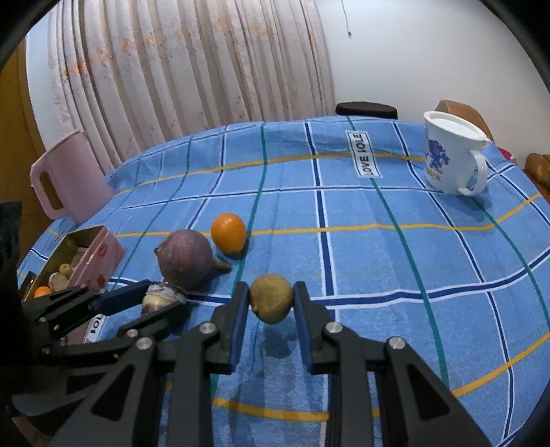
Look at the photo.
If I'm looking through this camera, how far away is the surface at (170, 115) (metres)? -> 0.987 metres
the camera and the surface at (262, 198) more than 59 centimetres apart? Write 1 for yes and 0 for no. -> 0
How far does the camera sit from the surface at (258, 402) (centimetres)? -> 9.8 centimetres
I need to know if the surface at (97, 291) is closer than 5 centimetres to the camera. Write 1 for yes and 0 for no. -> 0
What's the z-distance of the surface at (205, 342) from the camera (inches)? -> 2.7 inches
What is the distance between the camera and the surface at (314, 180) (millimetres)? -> 274 millimetres
